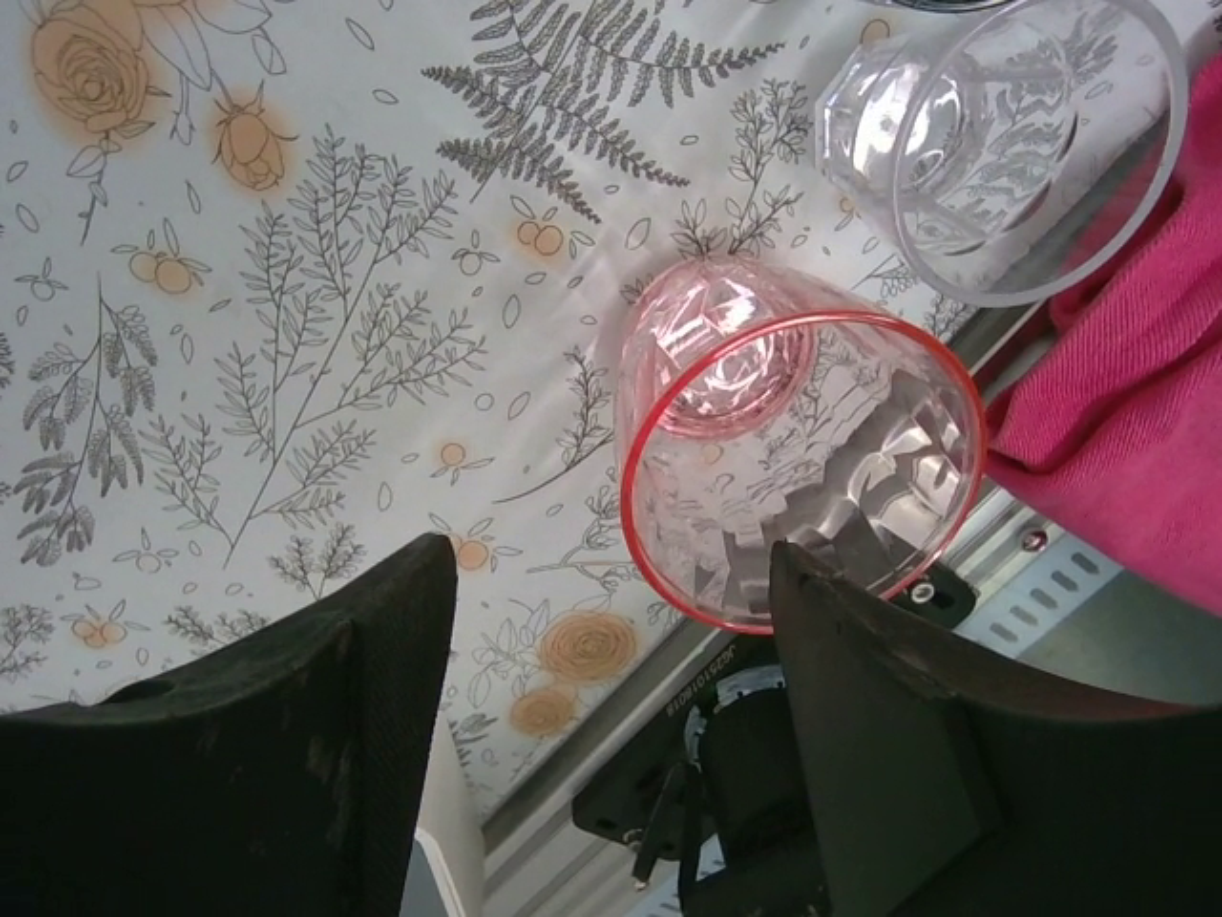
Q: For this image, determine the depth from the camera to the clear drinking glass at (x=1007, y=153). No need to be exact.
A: 9 inches
